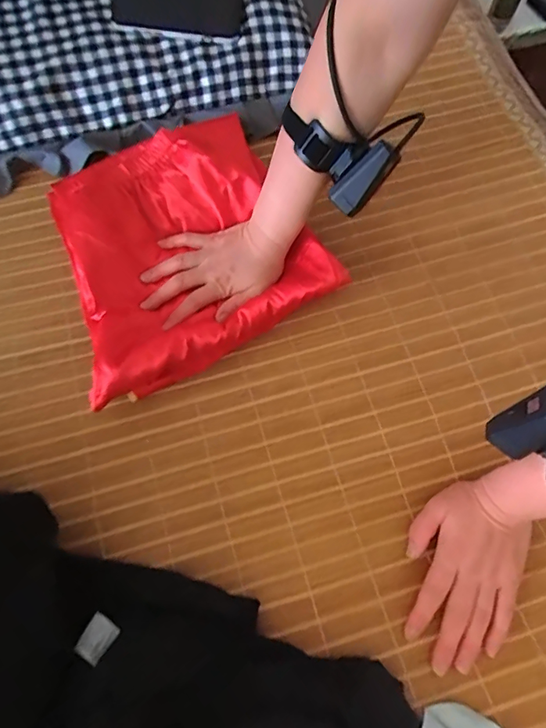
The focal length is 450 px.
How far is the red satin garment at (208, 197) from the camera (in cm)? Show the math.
Opposite edges: (89, 406), (349, 273)
Physical size ~ 32.8 cm
Size in the image = sqrt((349 - 89)**2 + (406 - 273)**2) = 292 px
Distance from the camera = focal length * physical size / size in the image = 450 * 32.8 / 292 = 50.5 cm
